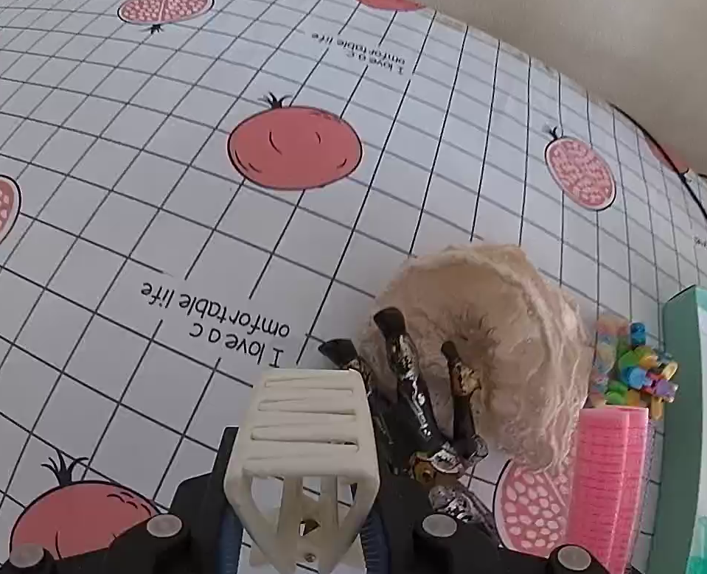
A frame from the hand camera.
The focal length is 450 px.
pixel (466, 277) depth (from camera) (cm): 16.4
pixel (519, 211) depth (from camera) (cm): 25.0
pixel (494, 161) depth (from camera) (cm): 26.3
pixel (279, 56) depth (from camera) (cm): 26.4
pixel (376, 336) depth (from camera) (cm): 17.7
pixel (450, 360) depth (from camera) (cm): 15.8
